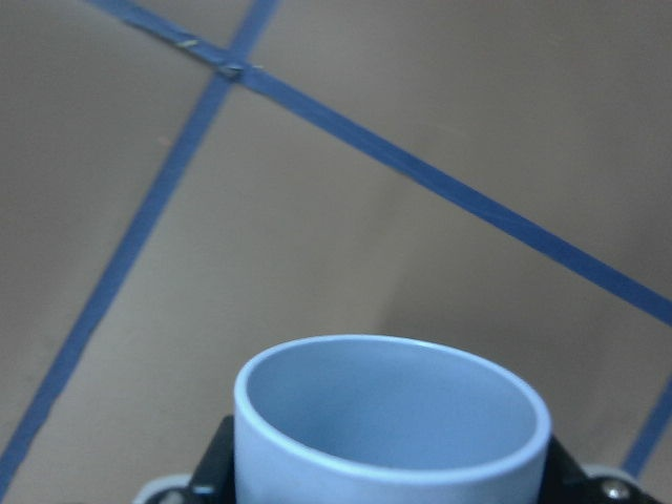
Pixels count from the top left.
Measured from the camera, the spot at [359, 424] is 16.0 cm away.
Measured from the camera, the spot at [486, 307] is 21.9 cm away.
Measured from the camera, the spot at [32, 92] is 21.6 cm away.
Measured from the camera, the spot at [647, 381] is 22.1 cm away.
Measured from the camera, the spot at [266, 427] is 11.4 cm away.
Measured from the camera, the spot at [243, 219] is 21.8 cm away.
